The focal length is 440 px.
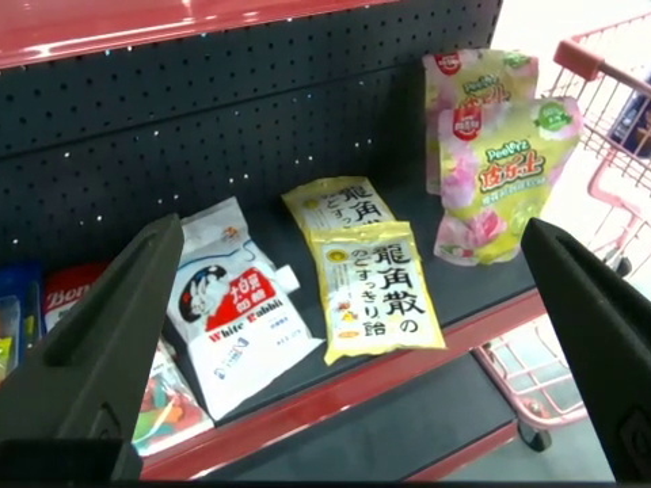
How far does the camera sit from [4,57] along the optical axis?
0.144m

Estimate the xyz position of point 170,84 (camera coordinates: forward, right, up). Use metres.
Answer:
(0.495, -0.172, 0.177)

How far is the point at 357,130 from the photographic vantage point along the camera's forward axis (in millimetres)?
645

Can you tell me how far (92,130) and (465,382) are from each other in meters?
0.777

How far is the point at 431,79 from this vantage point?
0.588 meters

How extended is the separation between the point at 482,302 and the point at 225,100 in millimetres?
396

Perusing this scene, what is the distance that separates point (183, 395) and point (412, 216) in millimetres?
383

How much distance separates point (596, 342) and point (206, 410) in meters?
0.426

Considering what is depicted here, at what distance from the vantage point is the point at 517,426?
86.1 centimetres

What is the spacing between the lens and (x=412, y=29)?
0.578 m

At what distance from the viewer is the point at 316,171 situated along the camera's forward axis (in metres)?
0.660

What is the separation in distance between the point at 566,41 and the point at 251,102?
405 mm

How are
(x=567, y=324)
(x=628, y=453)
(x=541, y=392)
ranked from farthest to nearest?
(x=541, y=392), (x=567, y=324), (x=628, y=453)

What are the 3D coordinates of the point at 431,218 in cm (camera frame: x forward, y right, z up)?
(63.6, 15.2, 3.5)

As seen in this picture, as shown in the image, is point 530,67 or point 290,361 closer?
point 290,361

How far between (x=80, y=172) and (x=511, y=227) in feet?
1.710

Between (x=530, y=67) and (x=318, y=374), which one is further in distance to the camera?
(x=530, y=67)

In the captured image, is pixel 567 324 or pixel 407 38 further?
pixel 407 38

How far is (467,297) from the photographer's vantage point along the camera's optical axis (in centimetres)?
55.2

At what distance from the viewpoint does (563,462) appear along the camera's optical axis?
90.3 centimetres

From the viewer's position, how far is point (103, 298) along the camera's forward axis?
9.5cm

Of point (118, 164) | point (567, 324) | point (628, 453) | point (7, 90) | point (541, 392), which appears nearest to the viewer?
point (628, 453)

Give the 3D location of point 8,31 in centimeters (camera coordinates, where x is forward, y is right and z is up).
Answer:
(14.3, -10.2, 6.9)
